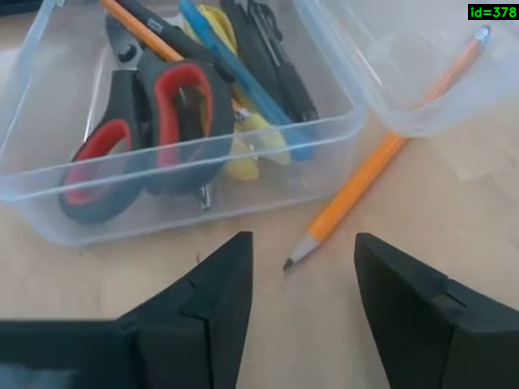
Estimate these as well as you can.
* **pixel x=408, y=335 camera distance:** 7.4 cm
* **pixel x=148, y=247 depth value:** 13.1 cm
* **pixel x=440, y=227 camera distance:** 12.5 cm
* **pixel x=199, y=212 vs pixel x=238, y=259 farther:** Pixel x=199, y=212
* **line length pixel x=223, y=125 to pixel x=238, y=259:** 6.6 cm
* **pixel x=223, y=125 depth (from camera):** 13.4 cm
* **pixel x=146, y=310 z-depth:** 6.2 cm
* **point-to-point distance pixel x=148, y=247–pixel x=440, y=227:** 10.7 cm
